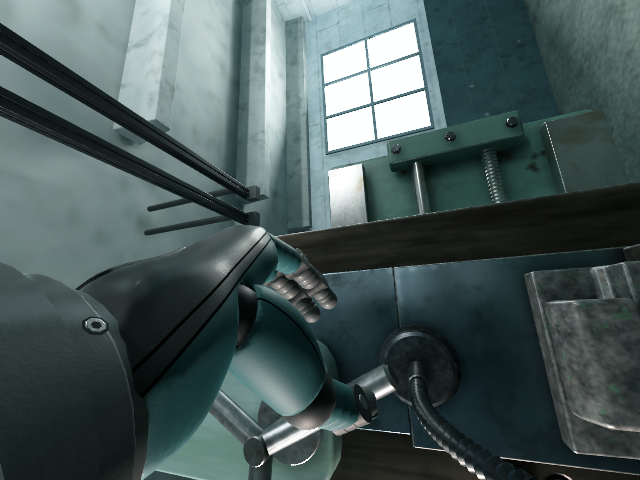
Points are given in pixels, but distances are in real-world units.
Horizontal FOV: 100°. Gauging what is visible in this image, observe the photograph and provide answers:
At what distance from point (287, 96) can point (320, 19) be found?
5.264 feet

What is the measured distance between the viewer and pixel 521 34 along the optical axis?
10.918 feet

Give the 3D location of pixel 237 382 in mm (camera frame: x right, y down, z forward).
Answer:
(-106, 183, 346)

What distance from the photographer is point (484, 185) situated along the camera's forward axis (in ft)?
1.861

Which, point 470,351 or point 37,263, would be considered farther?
point 37,263

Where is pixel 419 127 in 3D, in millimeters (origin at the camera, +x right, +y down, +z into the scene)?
(1303, -1473, 3523)

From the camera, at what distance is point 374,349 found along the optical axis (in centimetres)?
33.2

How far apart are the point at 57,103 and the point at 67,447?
2048mm

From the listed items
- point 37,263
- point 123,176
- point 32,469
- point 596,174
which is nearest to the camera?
point 32,469

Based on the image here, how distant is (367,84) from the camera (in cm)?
396.0

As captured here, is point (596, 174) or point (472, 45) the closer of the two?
point (596, 174)

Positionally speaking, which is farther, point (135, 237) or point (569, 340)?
point (135, 237)

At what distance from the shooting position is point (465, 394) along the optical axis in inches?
11.39

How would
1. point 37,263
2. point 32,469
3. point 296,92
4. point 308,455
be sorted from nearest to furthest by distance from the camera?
point 32,469, point 308,455, point 37,263, point 296,92

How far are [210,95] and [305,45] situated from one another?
2893 millimetres

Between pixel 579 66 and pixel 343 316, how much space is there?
373.2 centimetres

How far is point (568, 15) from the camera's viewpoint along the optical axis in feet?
8.601

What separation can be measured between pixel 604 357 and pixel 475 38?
4.662 metres

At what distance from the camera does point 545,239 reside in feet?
1.085

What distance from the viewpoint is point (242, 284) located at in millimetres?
97

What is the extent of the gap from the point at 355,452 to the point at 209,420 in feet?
0.639

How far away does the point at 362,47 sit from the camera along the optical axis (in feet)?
13.595

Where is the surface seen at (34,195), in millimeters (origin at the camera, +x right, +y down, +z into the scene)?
(-1346, -210, 1269)
